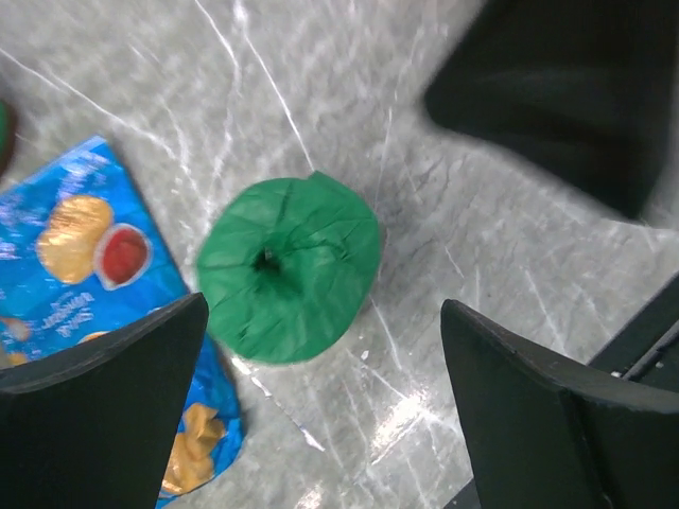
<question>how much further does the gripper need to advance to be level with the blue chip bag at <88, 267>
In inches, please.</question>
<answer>5.6 inches</answer>
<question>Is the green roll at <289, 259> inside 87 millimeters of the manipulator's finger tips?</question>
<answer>no</answer>
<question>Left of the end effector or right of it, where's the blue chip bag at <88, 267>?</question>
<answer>left</answer>
